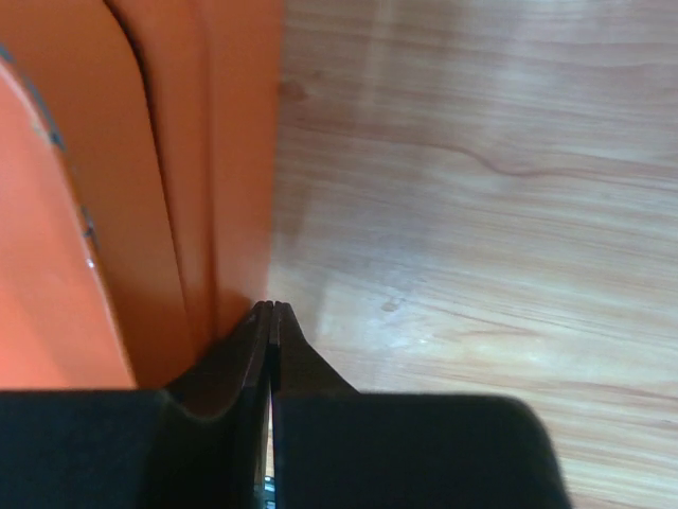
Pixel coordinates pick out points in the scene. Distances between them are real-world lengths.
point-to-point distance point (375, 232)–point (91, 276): 9.0 cm
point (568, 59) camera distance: 10.4 cm
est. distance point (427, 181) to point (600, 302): 7.1 cm
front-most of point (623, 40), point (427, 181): Point (623, 40)
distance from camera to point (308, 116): 12.0 cm
